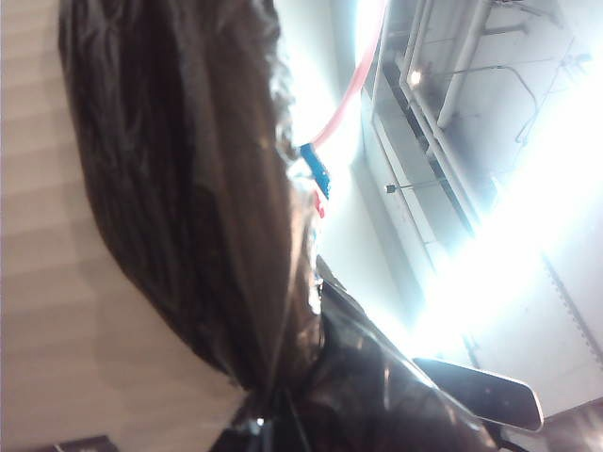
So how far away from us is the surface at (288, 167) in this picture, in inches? approximately 3.8 inches
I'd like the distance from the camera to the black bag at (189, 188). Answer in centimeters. approximately 9.4 centimeters
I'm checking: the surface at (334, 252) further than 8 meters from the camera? nope
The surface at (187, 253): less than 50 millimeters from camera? nope
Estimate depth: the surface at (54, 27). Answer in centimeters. approximately 11.8 centimeters
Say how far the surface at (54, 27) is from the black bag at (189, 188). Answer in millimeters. approximately 69 millimeters
